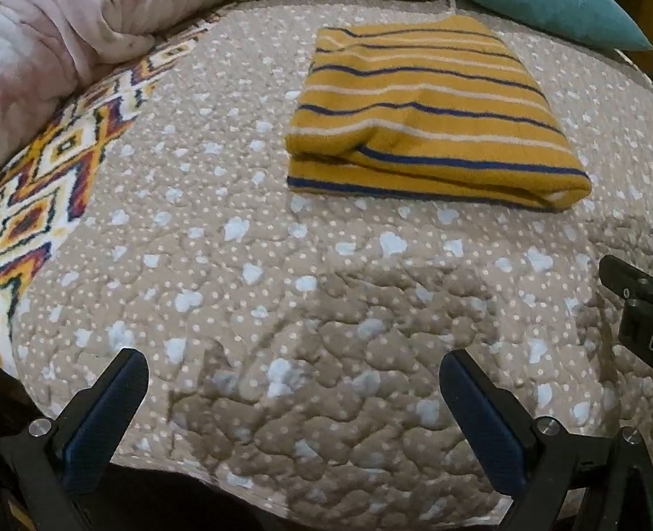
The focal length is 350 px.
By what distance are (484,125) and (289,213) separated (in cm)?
14.0

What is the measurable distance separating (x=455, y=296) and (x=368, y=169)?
9.7cm

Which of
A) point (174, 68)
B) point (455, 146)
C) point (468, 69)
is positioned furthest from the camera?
point (174, 68)

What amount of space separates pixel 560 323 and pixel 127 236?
0.28 m

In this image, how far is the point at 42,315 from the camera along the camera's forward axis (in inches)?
6.43

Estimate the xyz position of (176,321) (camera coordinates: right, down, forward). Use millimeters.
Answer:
(-77, 30, 167)

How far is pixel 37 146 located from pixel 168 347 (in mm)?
362

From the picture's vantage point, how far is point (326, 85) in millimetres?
213

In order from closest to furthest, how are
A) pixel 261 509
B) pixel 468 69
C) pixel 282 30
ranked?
pixel 261 509
pixel 468 69
pixel 282 30

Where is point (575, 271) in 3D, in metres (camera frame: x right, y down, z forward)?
(0.159, 0.005, 0.178)

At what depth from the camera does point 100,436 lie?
6.8cm

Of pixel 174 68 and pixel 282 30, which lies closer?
pixel 174 68

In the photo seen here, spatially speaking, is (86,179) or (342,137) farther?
(86,179)

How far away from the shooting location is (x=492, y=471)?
2.87 inches

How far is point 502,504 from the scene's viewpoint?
0.12 metres

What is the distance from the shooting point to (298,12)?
461 millimetres

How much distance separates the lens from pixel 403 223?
0.21 m

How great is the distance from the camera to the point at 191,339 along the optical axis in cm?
16.2

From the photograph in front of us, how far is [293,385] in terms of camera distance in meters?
0.15

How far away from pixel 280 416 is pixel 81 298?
0.14 meters

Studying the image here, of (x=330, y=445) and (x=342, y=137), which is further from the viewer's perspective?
(x=342, y=137)

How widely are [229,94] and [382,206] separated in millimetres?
209

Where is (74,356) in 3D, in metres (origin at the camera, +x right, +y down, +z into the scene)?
(-0.144, 0.055, 0.156)
